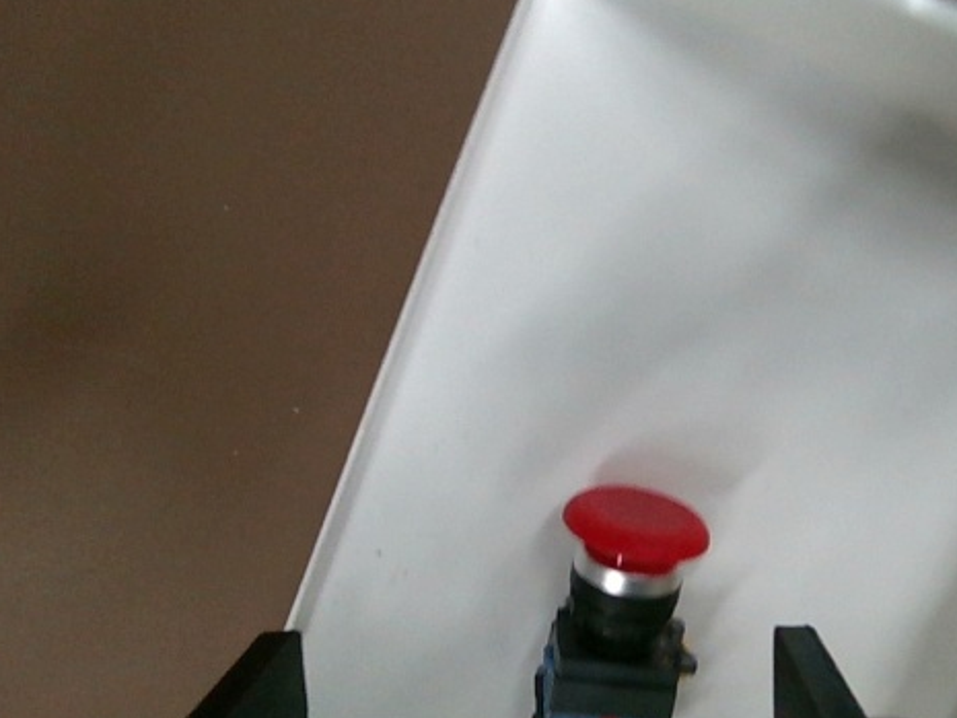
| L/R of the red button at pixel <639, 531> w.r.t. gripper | right |
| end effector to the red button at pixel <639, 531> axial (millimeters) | 70 |
